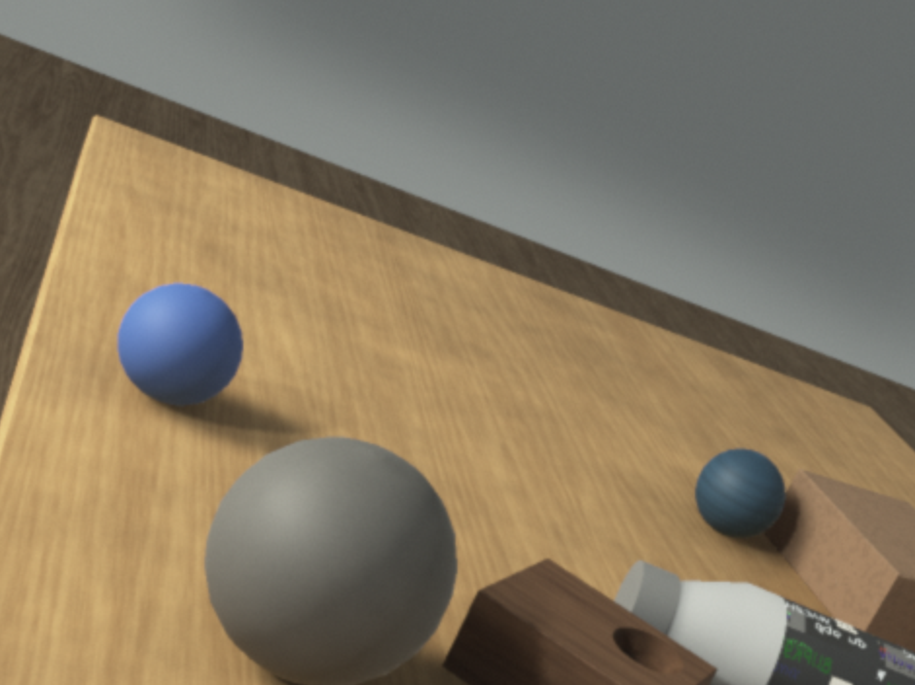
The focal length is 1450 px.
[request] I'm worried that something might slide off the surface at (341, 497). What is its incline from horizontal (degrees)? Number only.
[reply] 36
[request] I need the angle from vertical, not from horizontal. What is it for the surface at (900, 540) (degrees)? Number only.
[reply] 90
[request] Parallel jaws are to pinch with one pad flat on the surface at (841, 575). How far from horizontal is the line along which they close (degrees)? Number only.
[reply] 0
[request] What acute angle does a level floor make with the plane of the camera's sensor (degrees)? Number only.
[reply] 74
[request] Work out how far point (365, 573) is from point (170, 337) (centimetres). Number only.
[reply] 17.1
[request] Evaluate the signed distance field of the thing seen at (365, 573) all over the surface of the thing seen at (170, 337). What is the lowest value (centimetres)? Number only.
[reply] 10.3
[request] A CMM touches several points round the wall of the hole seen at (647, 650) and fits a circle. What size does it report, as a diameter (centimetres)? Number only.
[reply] 2.4
